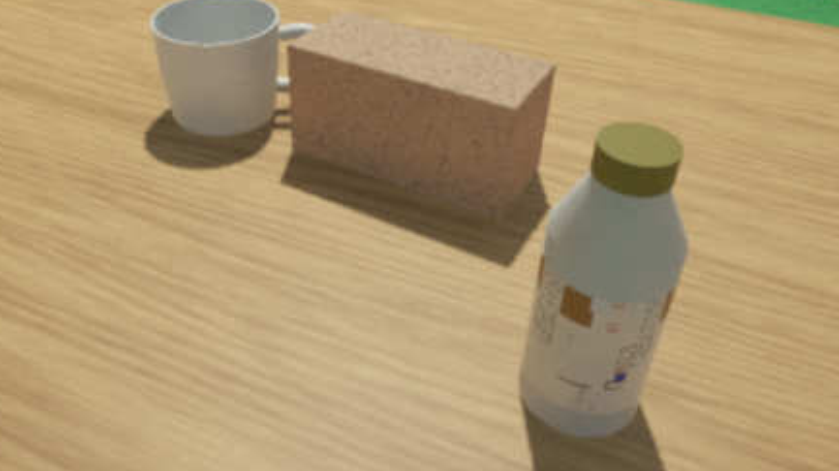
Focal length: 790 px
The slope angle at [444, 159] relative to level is 90 degrees.
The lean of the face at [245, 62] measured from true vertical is 2 degrees.
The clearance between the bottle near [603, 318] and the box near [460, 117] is 9.7 cm.
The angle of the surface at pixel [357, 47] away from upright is 90 degrees.
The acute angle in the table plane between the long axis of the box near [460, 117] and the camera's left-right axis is 28 degrees.
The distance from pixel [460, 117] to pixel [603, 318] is 16.7 cm.
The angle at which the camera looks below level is 39 degrees.
